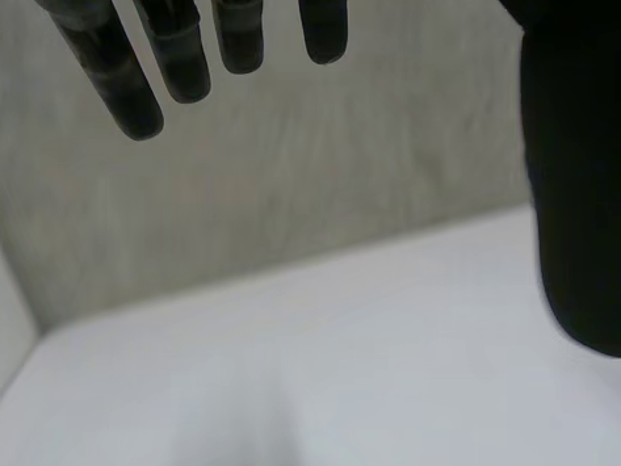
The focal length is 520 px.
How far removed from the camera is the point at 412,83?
28.27 inches

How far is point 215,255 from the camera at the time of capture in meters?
0.762

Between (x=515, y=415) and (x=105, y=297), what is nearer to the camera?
(x=515, y=415)

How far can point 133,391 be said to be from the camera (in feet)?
1.653

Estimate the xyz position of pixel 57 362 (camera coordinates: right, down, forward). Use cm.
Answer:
(-28.7, 14.8, 59.6)

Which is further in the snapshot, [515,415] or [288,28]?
[288,28]

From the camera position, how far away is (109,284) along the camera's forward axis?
2.482 feet

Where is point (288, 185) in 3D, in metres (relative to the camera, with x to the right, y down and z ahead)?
(-0.031, -0.067, 0.743)

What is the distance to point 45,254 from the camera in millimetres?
733

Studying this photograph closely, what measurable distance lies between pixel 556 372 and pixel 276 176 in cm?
45.9

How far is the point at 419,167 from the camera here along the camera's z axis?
0.762m

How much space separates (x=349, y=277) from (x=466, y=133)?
296mm

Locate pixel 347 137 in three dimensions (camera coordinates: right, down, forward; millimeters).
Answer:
(53, -135, 732)

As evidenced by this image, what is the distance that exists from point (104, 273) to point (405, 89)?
19.70 inches

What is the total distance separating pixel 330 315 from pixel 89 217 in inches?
14.91

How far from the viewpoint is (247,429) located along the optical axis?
0.416 meters

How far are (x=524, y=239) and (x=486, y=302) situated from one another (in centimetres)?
16.3

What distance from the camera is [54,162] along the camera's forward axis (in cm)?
69.5

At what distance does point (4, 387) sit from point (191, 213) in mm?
305

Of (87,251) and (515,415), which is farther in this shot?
(87,251)

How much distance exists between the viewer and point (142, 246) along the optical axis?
0.745 meters
